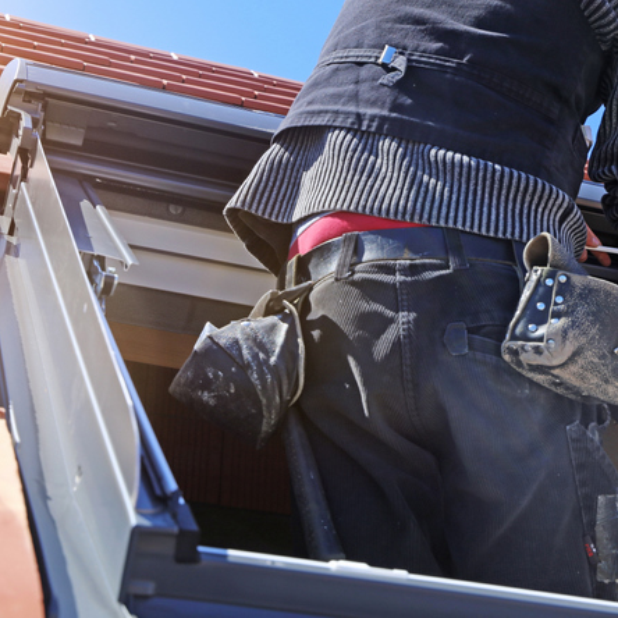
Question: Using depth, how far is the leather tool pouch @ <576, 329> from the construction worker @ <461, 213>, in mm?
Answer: The estimated distance from the construction worker @ <461, 213> to the leather tool pouch @ <576, 329> is 224 mm.

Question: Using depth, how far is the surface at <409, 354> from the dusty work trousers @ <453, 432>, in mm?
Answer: The estimated distance from the dusty work trousers @ <453, 432> to the surface at <409, 354> is 118 mm.

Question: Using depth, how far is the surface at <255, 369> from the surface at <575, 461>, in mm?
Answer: The estimated distance from the surface at <575, 461> to the surface at <255, 369> is 449 mm.

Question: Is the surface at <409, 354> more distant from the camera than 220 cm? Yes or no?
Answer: No.

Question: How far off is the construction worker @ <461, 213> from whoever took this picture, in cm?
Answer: The distance from the camera to the construction worker @ <461, 213> is 154.3 cm.

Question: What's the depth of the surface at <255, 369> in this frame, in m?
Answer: The surface at <255, 369> lies at roughly 1.555 m from the camera.

